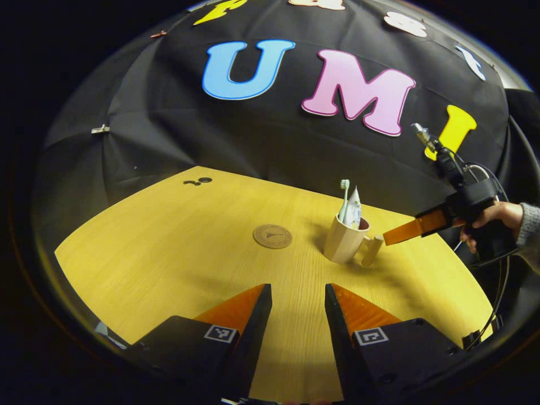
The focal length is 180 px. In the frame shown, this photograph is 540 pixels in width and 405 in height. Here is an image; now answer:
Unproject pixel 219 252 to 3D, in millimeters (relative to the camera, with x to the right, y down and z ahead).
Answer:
(-105, 112, 339)

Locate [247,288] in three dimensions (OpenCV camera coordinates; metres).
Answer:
(-0.044, 0.162, 0.268)

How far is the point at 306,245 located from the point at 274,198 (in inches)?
10.23

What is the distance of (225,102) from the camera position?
0.546 metres

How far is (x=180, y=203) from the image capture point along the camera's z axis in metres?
0.482

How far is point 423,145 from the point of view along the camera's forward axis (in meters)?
0.457

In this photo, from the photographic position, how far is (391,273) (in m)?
0.317

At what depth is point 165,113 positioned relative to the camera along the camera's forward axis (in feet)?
1.926

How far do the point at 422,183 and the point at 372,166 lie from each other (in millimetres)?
256

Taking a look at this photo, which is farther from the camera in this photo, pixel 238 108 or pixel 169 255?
pixel 238 108

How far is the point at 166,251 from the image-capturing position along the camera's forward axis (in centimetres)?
30.8

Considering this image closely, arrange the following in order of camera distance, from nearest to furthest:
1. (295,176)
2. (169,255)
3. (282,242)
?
(169,255), (282,242), (295,176)

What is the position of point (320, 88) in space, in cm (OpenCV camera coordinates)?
(13.9, -41.9, 45.0)

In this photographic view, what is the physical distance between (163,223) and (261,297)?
36.7 cm

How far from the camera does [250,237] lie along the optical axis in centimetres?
40.4

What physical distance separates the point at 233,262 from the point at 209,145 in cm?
58.7

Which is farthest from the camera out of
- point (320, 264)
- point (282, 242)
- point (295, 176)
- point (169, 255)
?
point (295, 176)

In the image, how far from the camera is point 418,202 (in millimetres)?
596

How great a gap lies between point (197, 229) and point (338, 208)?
482 mm

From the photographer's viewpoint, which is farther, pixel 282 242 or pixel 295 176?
pixel 295 176

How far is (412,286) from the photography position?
27.3 cm

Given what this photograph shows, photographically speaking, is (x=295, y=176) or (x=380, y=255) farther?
(x=295, y=176)

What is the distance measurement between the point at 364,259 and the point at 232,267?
0.286 metres
